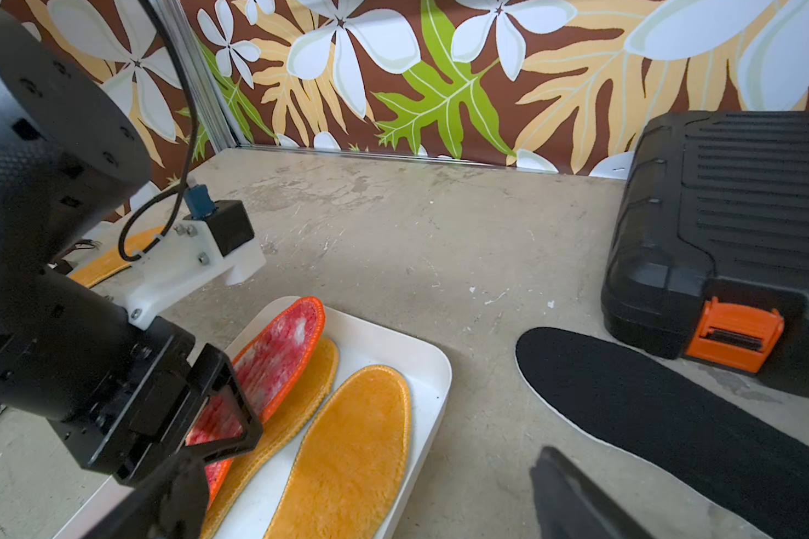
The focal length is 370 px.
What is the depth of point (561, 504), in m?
0.08
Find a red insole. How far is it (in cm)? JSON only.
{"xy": [271, 362], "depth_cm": 28.8}
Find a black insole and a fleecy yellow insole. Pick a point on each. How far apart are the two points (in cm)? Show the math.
Black insole: at (625, 399), depth ≈ 26.2 cm
Fleecy yellow insole: at (348, 471), depth ≈ 25.7 cm
Offset across the image ≈ 20.2 cm
Depth offset = 26.2 - 25.7 = 0.5 cm
Straight-line distance = sqrt(offset across the image^2 + depth offset^2) = sqrt(20.2^2 + 0.5^2) = 20.2 cm
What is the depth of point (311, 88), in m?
0.66
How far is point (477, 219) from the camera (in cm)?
45.4
